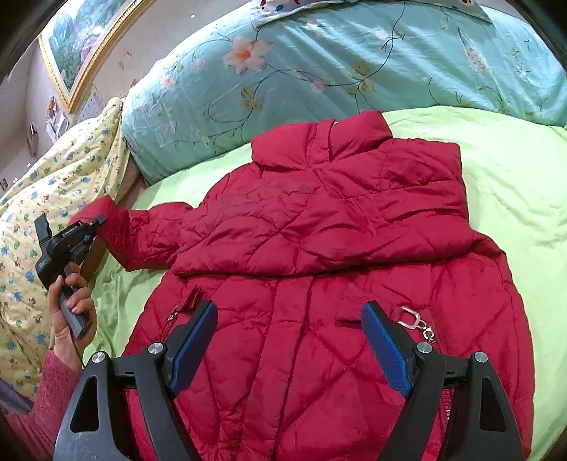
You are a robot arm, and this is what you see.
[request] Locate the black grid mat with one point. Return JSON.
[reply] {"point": null}
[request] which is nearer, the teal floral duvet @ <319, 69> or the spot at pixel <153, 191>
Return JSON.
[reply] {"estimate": "teal floral duvet @ <319, 69>"}
